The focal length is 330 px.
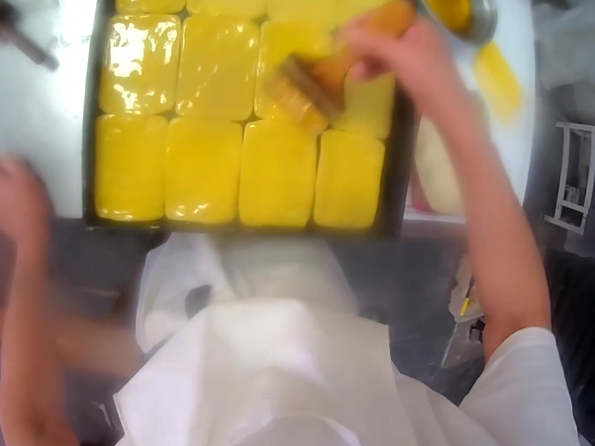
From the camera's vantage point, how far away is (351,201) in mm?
450

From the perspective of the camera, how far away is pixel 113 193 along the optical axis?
364 mm

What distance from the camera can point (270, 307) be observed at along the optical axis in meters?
0.307

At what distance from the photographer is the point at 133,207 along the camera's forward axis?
37.8 centimetres

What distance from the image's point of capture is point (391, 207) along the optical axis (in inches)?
17.26

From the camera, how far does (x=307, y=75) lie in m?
0.365

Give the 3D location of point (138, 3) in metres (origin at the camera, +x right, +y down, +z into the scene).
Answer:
(-0.183, -0.272, 0.303)

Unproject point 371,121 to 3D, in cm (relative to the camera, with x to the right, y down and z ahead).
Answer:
(10.1, -13.5, 42.4)

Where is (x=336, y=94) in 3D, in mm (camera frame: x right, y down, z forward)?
(48, -147, 362)

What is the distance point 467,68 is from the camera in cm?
53.5

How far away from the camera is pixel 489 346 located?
30.1 centimetres

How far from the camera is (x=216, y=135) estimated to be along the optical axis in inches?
15.16
